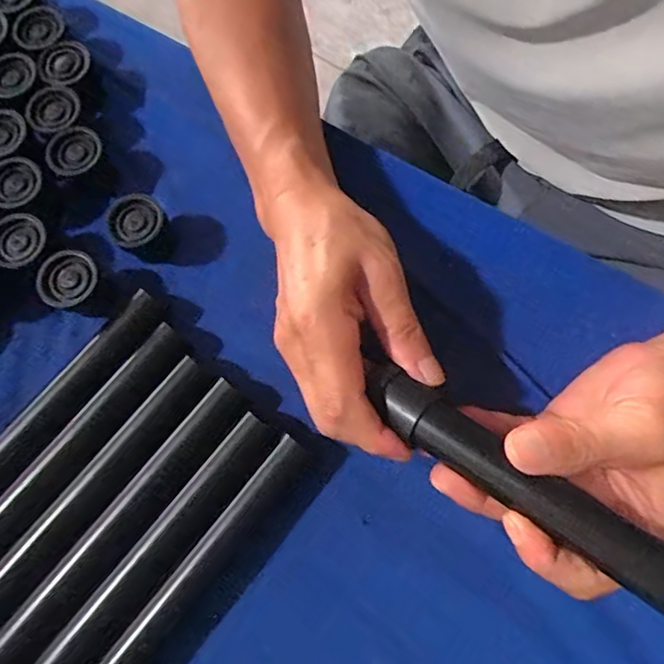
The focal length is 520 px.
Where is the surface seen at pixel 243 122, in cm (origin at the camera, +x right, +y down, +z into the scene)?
(-5.2, -12.4, 30.7)

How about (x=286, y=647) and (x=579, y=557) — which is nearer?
(x=579, y=557)

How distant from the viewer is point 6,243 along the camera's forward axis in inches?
12.40

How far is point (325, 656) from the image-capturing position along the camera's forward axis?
285mm

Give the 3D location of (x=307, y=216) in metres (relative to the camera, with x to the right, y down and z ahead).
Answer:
(-0.013, -0.062, 0.275)

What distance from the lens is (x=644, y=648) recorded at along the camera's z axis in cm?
26.6

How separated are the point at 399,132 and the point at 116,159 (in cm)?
23.0

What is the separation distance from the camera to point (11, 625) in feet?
0.892

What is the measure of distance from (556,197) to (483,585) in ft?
0.936

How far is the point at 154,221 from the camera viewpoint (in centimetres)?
31.6

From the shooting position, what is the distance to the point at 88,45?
36.7 cm

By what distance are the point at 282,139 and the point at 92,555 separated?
0.817ft

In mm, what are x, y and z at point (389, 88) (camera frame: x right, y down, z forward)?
(51, -216, 456)

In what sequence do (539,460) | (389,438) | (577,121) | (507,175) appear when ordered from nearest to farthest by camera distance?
(539,460) < (389,438) < (577,121) < (507,175)

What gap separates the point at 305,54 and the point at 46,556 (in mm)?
338

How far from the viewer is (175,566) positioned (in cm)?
27.7

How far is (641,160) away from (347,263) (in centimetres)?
19.9

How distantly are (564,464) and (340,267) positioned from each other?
13.2cm

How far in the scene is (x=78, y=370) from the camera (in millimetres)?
306

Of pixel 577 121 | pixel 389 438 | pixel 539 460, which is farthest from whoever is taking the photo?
pixel 577 121

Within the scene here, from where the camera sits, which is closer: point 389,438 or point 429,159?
point 389,438

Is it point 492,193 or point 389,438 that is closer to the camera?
point 389,438

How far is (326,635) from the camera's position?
0.287 m
